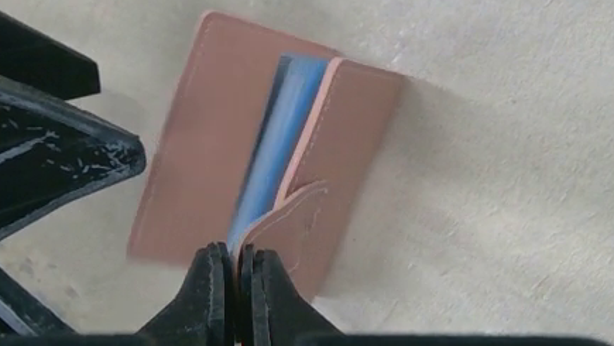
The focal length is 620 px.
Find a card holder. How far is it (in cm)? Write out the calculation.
Pixel: (219, 102)
Edges: (164, 128), (356, 195)
Apparent size = √((356 − 164)² + (195 − 128)²) = 203 px
True size ≈ 8.3 cm
Depth = focal length × true size / apparent size = 620 × 8.3 / 203 = 25.3 cm
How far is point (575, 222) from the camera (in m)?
0.22
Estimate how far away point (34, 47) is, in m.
0.24
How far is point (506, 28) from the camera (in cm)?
22.7
